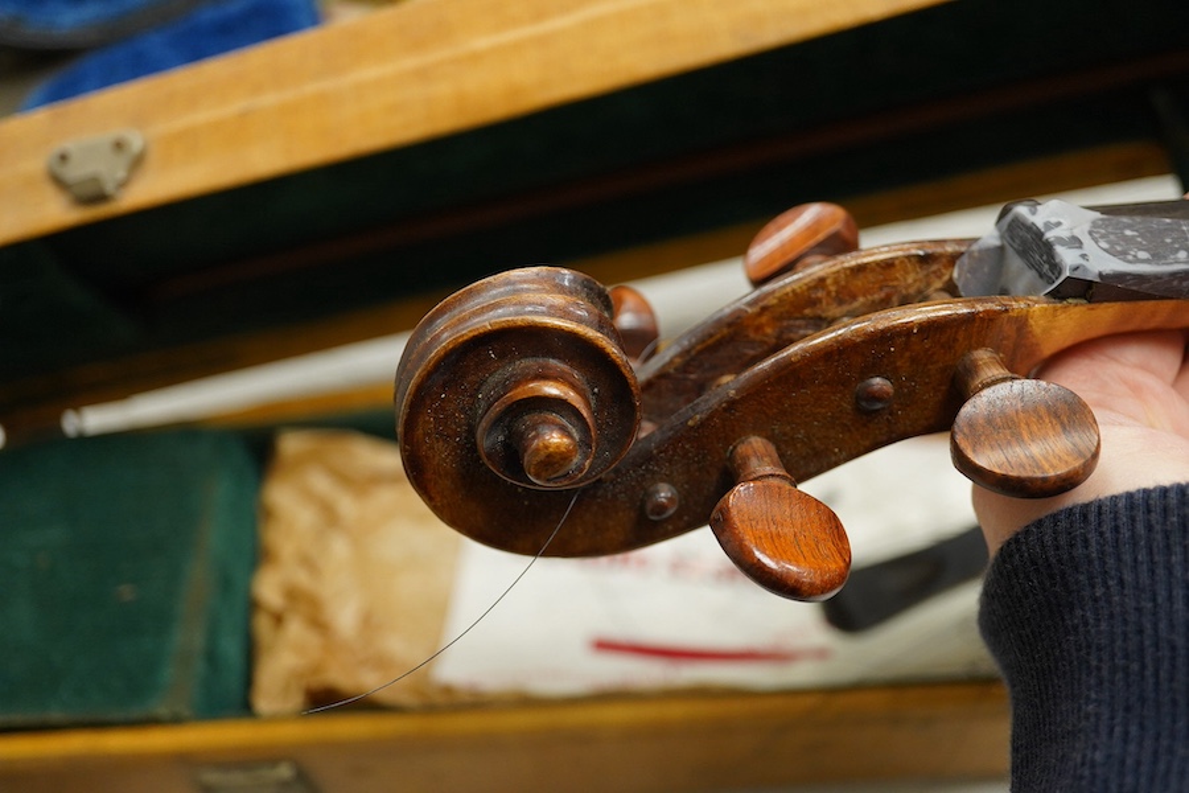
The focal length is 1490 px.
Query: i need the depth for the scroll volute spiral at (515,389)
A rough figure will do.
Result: Approximately 25 centimeters
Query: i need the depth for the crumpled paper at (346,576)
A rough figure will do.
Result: Approximately 48 centimeters
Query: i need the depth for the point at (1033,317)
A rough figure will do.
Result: Approximately 28 centimeters
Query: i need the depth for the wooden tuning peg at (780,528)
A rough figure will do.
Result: Approximately 26 centimeters
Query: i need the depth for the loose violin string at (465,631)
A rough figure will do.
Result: Approximately 29 centimeters
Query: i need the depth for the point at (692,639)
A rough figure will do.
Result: Approximately 45 centimeters
